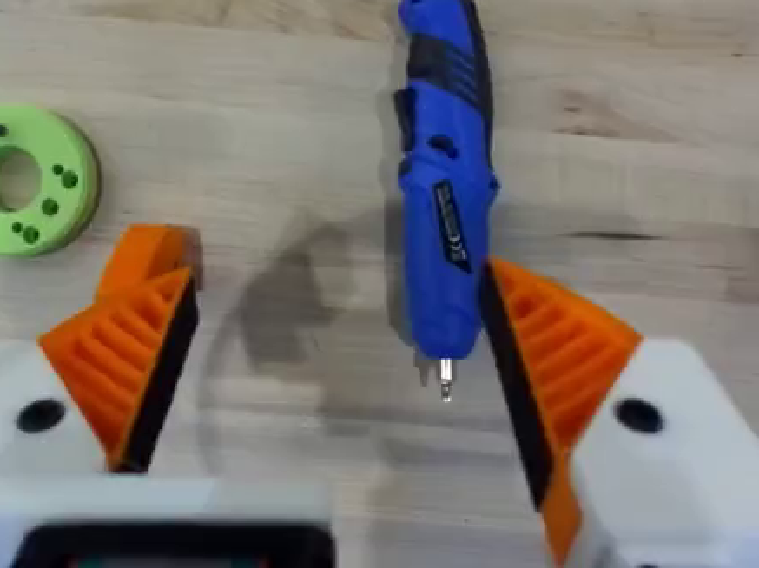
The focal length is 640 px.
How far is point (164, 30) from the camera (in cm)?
38.3
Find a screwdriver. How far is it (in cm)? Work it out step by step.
Position in the image: (443, 101)
Opposite edges: (403, 197), (498, 190)
Span in pixels = sqrt((498 - 403)^2 + (197 - 190)^2) = 95 px
True span ≈ 5.4 cm
Depth = focal length * true span / span in pixels = 640 * 5.4 / 95 = 36.4 cm
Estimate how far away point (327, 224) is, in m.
0.38
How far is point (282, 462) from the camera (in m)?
0.38
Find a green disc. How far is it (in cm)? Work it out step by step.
Position in the image: (4, 131)
Opposite edges: (15, 105), (15, 254)
Span in pixels = 254 - 105 = 149 px
True span ≈ 8.5 cm
Depth = focal length * true span / span in pixels = 640 * 8.5 / 149 = 36.5 cm
